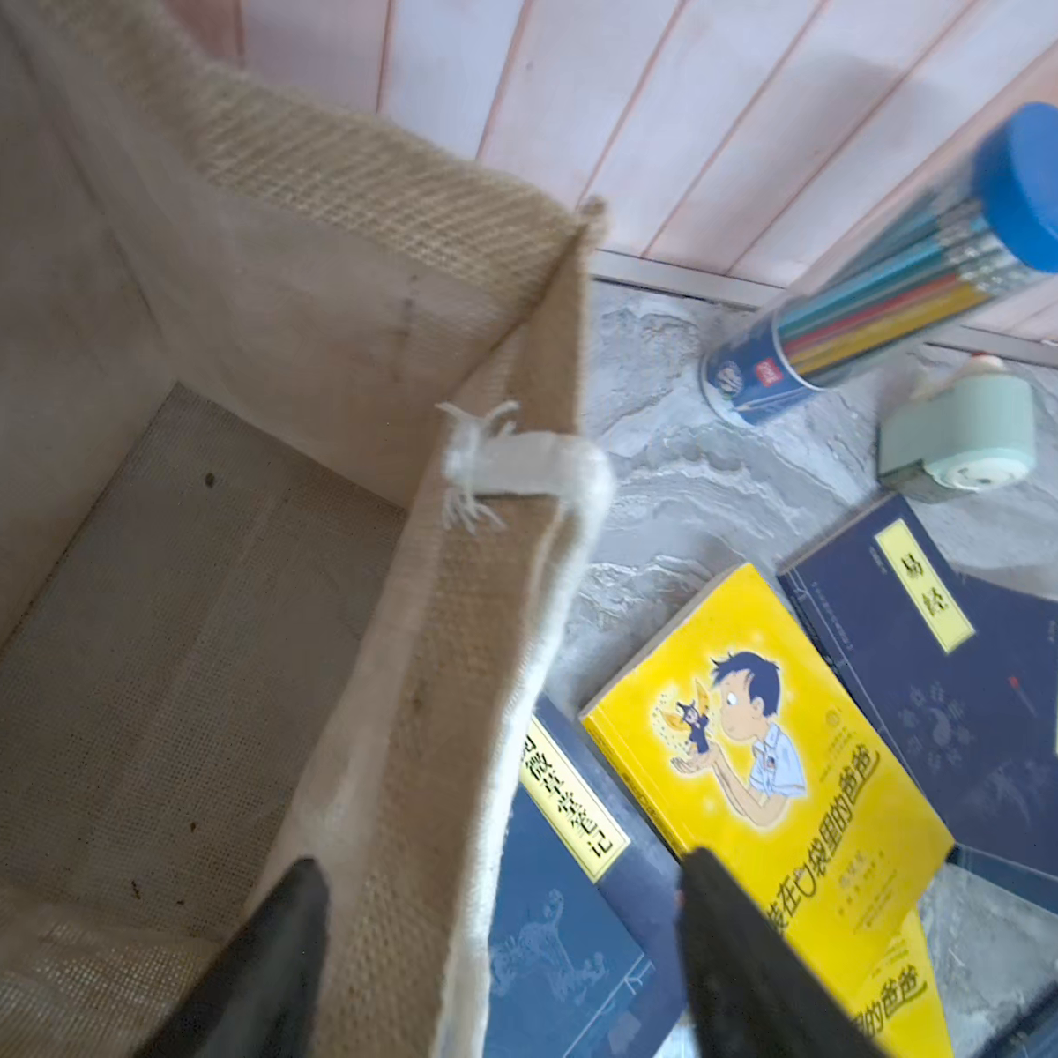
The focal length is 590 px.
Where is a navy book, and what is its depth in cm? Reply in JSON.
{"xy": [584, 960], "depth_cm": 30.6}
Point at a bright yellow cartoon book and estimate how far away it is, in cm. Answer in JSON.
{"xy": [761, 773], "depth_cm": 35.5}
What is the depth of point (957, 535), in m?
0.476
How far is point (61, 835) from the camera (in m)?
0.255
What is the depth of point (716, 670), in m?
0.362
